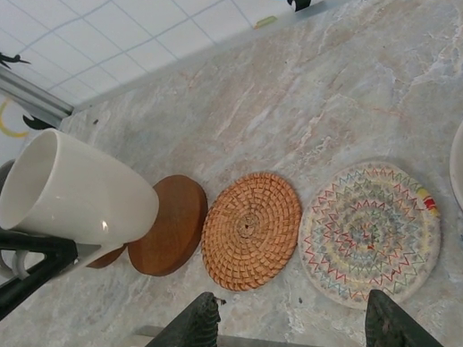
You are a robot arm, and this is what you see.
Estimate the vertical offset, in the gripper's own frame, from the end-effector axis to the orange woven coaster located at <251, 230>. 10.0 cm down
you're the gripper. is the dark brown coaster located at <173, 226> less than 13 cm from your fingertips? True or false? false
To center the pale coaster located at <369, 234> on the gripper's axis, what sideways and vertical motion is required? 5.7 cm right, 6.9 cm down
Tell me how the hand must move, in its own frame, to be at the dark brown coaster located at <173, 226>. 11.7 cm left, 12.4 cm down, 22.8 cm forward
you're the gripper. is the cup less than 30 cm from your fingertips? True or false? true
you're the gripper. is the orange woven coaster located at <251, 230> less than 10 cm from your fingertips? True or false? false
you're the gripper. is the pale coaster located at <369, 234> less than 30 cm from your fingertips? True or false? true
